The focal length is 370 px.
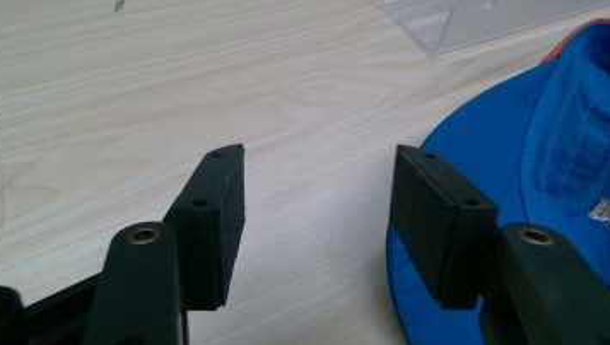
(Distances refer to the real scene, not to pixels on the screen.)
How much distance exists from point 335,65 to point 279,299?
0.14 metres

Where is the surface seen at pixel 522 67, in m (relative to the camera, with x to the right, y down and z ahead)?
(0.137, -0.066, 0.236)

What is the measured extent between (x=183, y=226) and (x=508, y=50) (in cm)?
24.9

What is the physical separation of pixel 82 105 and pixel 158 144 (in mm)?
53

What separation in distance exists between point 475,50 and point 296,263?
0.614ft

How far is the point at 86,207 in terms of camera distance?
161 millimetres

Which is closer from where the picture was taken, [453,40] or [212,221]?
[212,221]

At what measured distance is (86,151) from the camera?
0.588 feet

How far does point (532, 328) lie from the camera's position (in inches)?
2.25

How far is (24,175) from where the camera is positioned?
16.9 centimetres

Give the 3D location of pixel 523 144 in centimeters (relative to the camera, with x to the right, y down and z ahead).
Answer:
(9.5, -1.2, 16.3)

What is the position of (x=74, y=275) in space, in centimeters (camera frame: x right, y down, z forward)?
(-9.1, 4.1, 14.3)

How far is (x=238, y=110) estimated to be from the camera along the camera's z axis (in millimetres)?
201

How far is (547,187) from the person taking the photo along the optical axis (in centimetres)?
16.3

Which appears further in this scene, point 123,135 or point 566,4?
point 566,4

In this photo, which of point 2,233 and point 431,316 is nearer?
point 431,316

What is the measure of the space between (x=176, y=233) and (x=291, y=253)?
0.08 m

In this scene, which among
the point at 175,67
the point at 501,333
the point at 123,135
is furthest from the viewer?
the point at 175,67

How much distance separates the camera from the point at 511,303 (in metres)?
0.07

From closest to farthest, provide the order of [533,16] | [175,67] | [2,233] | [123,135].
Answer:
1. [2,233]
2. [123,135]
3. [175,67]
4. [533,16]

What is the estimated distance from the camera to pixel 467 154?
164 millimetres

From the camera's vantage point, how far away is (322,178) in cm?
17.8

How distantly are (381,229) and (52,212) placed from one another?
0.14m
